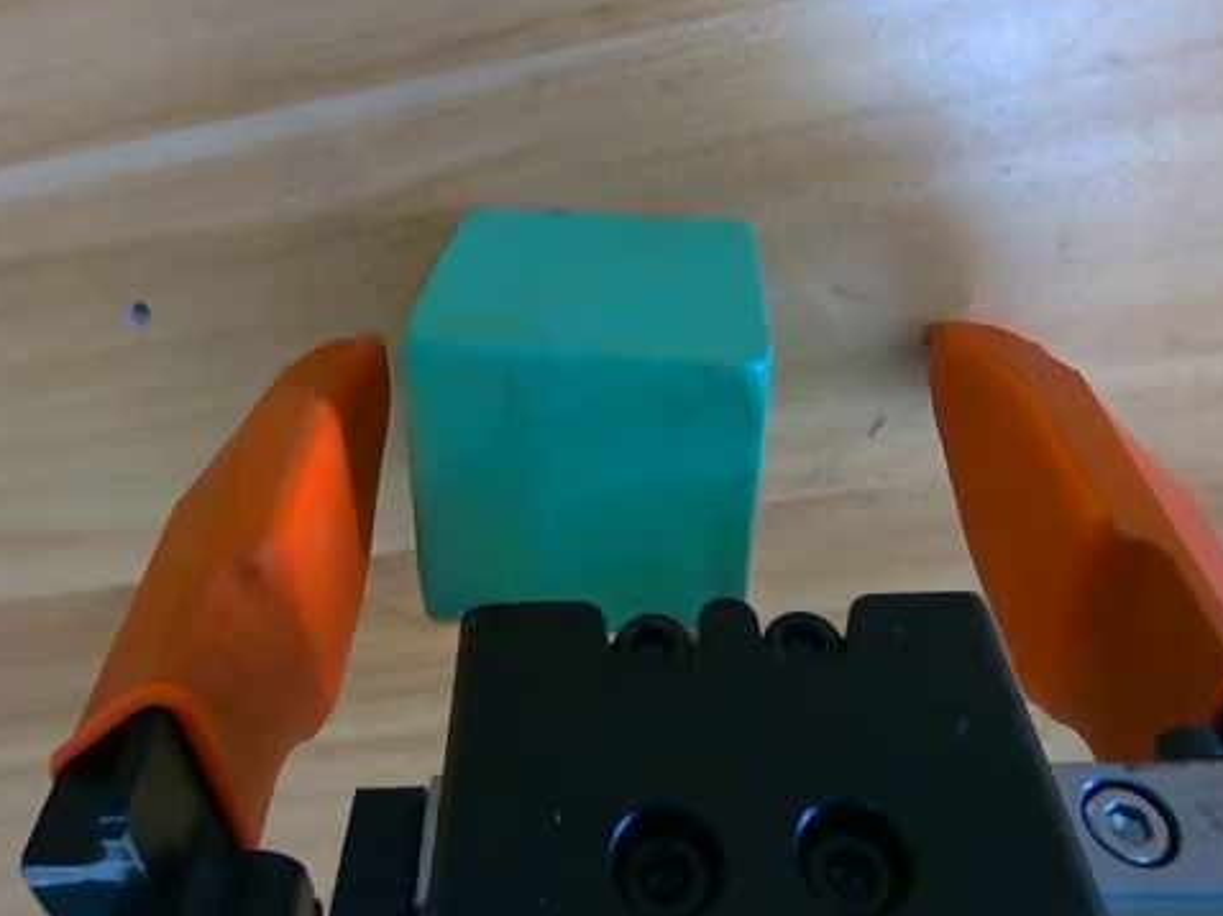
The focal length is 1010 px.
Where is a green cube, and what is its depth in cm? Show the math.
Location: (589, 410)
Edge pixels: (408, 420), (766, 420)
Size in pixels = 766 - 408 = 358 px
Real size ≈ 3.9 cm
Distance from the camera = focal length · real size / size in pixels = 1010 · 3.9 / 358 = 11.0 cm
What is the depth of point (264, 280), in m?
0.15
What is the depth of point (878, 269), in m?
0.14
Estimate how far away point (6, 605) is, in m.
0.19
